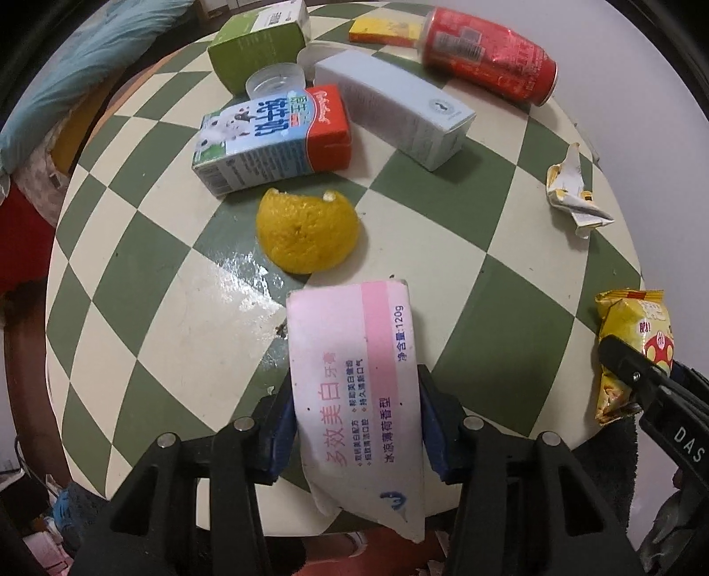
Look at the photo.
Input: Estimate the true distance between the point at (495,449) and the point at (430,423). Use cm.
Output: 2.7
Input: Give me the range from the camera to the point at (495,449). Use cm.
Output: 6.1
Input: Say how far the point at (269,221) is from the point at (547,302). Use cm.
Output: 15.6
Input: Looking at this photo, what's the depth of the point at (176,454)? Use cm.
Output: 5.6
Input: Range to the point at (379,485)? Use cm.
Output: 8.3
Input: Is the distance from the camera to the point at (269,221) greater than the distance to the point at (430,423)? Answer yes or no.
Output: yes
Input: is the point at (547,302) nearer to camera compared to the point at (373,360)
Answer yes or no.
Output: no
